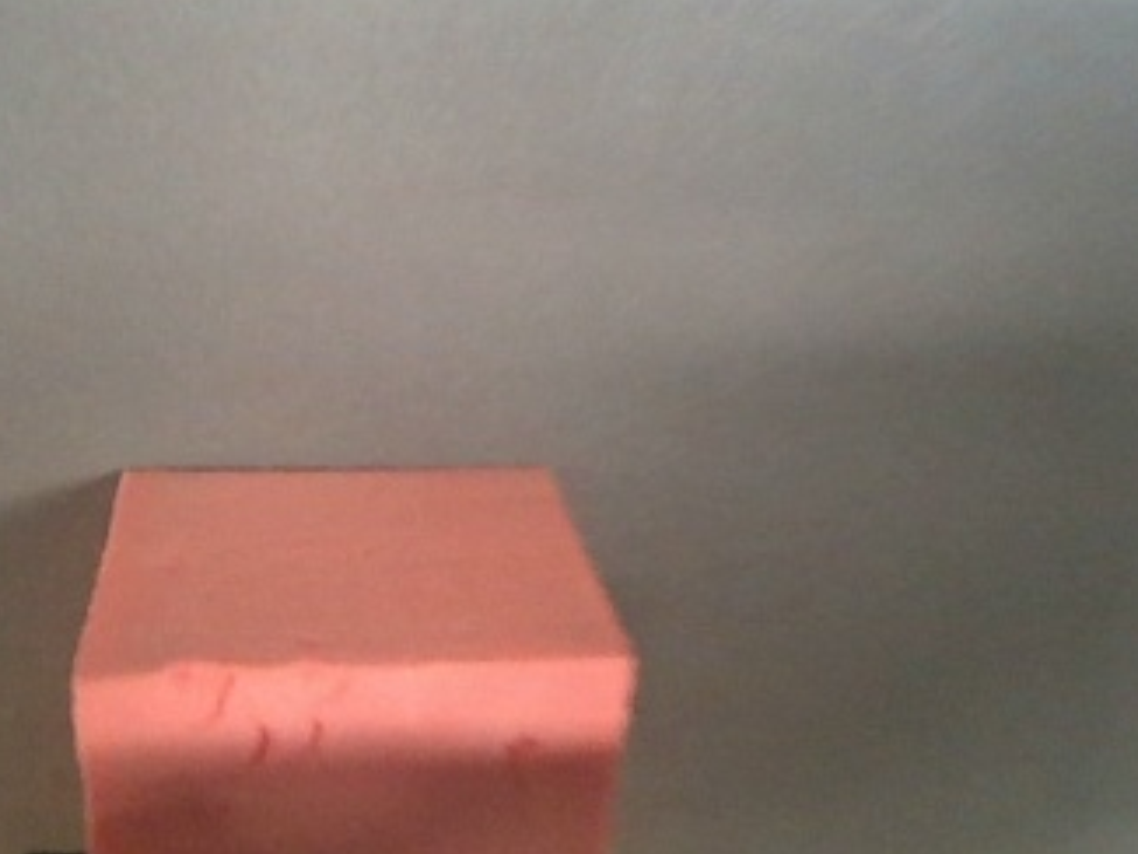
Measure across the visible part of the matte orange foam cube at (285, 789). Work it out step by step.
True size: about 5.4 cm
Endpoints: (89, 789), (614, 789)
Size in pixels = 614 - 89 = 525 px
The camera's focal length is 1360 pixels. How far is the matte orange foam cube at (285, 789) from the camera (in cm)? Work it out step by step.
Distance = focal length * true size / size in pixels = 1360 * 5.4 / 525 = 14.0 cm
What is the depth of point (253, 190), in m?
0.18
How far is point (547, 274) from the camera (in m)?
0.19
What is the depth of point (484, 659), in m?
0.14
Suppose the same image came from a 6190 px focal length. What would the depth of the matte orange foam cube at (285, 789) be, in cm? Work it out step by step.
Distance = focal length * true size / size in pixels = 6190 * 5.4 / 525 = 63.7 cm
